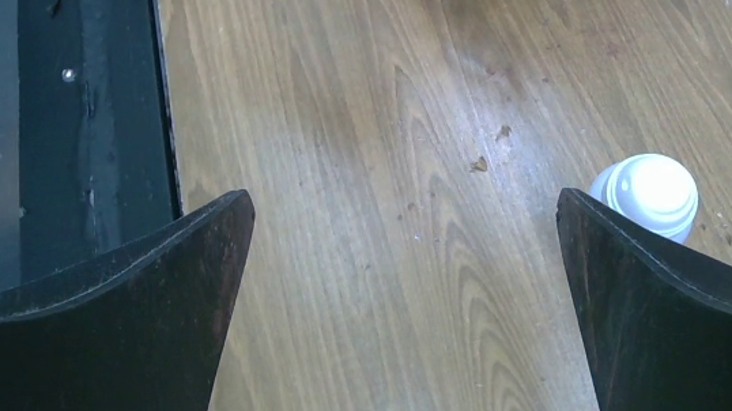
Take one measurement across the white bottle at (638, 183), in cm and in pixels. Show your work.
True size ≈ 3.6 cm
Edges: (608, 168), (695, 211)
Size in pixels = √((695 − 608)² + (211 − 168)²) = 97 px
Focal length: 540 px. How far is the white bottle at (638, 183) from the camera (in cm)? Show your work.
Depth = focal length × true size ÷ size in pixels = 540 × 3.6 ÷ 97 = 20.0 cm
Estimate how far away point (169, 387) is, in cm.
10.1
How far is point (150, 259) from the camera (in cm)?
9.6
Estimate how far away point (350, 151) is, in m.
0.388
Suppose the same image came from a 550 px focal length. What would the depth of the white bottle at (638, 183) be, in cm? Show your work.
Depth = focal length × true size ÷ size in pixels = 550 × 3.6 ÷ 97 = 20.4 cm
